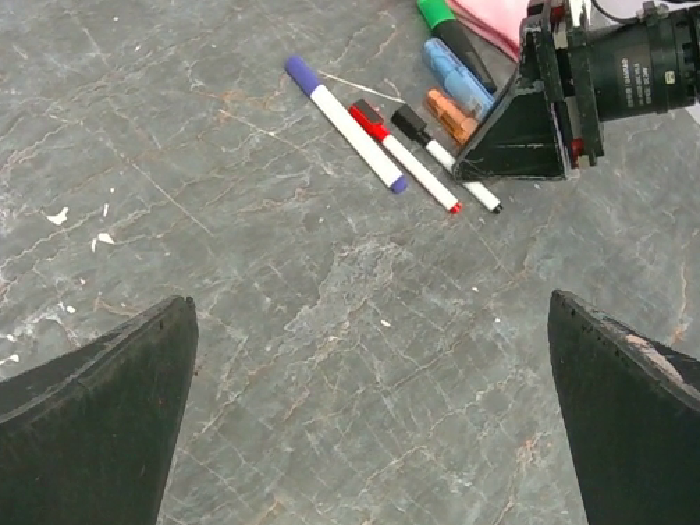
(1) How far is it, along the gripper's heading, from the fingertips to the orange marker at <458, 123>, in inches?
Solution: In the pointing direction, the distance still to close between the jaws and the orange marker at <458, 123> is 10.6 inches.
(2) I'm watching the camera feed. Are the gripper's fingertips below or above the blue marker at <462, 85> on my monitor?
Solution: The gripper's fingertips appear below the blue marker at <462, 85> in the picture.
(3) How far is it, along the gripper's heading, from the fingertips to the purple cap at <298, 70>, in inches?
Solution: In the pointing direction, the distance still to close between the jaws and the purple cap at <298, 70> is 10.8 inches.
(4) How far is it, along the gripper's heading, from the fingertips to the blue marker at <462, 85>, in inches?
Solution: In the pointing direction, the distance still to close between the jaws and the blue marker at <462, 85> is 12.0 inches.
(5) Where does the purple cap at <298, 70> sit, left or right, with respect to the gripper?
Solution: To center on the purple cap at <298, 70>, the arm must translate left.
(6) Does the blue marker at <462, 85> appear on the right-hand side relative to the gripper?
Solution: yes
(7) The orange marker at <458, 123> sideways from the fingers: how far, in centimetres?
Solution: For the fingers to line up with the orange marker at <458, 123>, the hand should shift 6.3 centimetres to the right.
